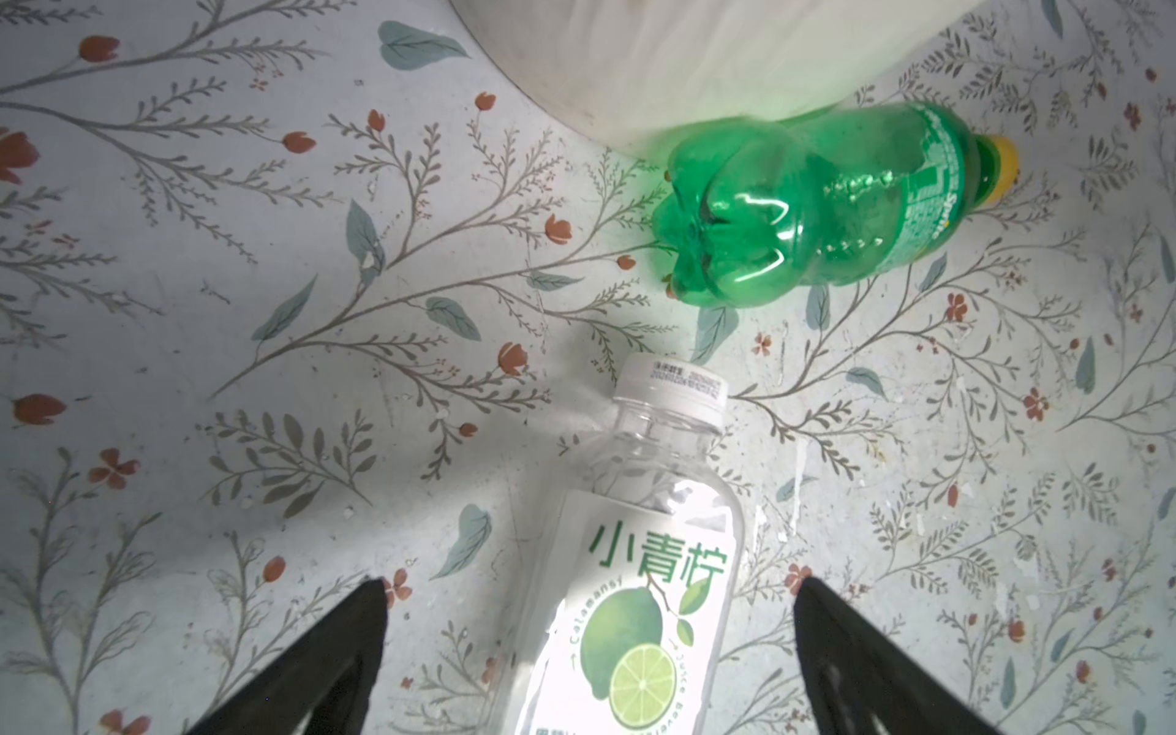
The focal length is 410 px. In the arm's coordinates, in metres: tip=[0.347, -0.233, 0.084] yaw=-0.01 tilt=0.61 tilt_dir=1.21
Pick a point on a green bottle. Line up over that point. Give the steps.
Green bottle: pixel (827, 197)
Spot straight below the gripper: (559, 559)
Gap right in the picture ≈ 0.083 m
Gap up in the picture ≈ 0.106 m
Picture right, in the arm's axes = (cos(yaw), sin(yaw)) = (cos(-0.01), sin(-0.01)) = (1.000, -0.010)
Picture up, in the arm's axes = (-sin(yaw), cos(yaw)) = (0.010, 1.000)
Move = gap right × picture right + gap up × picture up = 0.083 × (1.000, -0.010) + 0.106 × (0.010, 1.000) = (0.084, 0.105) m
Goal = tip + move = (0.347, -0.233) + (0.084, 0.105) = (0.431, -0.128) m
Length of the move = √(0.084² + 0.105²) = 0.134 m
Lined up before the move (within 0.02 m)? 0.134 ≥ 0.02, so no
